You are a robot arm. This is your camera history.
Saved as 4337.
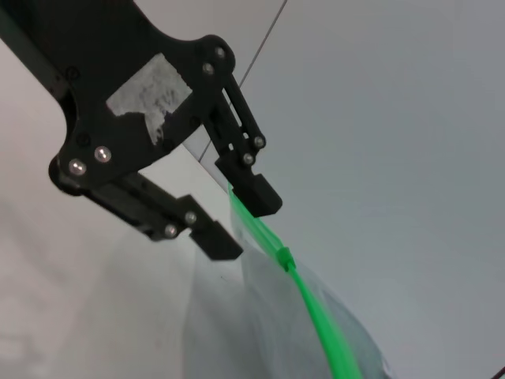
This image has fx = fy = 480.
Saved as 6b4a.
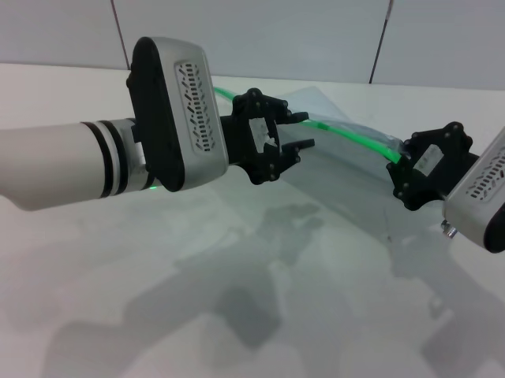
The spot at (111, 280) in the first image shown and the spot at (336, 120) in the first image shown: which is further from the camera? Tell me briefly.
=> The spot at (336, 120) in the first image shown, by depth.
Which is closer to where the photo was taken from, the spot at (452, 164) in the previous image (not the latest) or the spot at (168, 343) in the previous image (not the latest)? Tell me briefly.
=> Going with the spot at (168, 343) in the previous image (not the latest).
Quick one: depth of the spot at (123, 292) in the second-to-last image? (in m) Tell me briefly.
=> Estimated at 0.337 metres.
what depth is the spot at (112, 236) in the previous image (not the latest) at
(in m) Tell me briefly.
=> 0.377 metres or so.
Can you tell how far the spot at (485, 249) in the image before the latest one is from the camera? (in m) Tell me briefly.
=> Depth: 0.406 metres.
